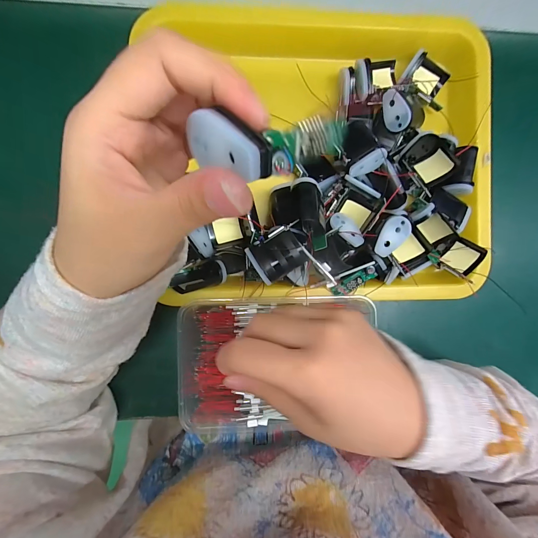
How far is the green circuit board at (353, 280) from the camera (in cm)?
27.2
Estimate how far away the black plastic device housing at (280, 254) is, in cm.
25.7
